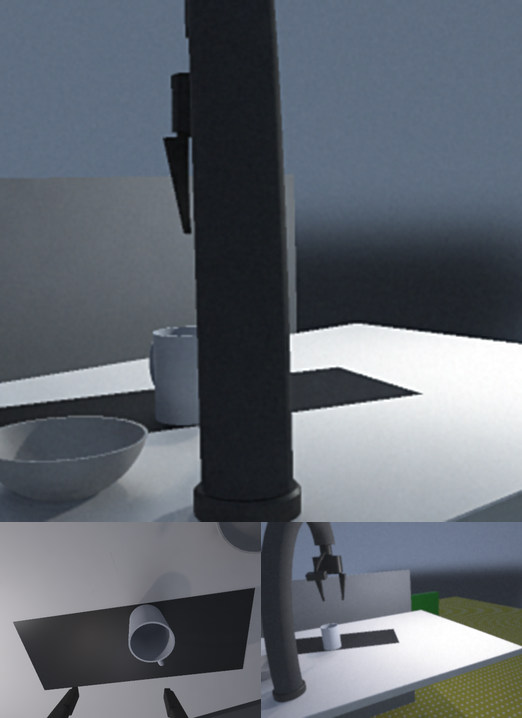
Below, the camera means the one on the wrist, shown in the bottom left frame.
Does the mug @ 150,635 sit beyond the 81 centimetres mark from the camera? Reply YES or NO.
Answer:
NO
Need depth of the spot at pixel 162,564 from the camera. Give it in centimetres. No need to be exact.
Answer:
Approx. 29 centimetres
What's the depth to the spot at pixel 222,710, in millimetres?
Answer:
Approx. 589 millimetres
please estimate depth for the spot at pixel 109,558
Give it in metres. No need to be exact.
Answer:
Approx. 0.29 metres
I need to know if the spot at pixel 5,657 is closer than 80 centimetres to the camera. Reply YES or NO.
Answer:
YES
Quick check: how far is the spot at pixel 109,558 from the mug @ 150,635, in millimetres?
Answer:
Approx. 184 millimetres
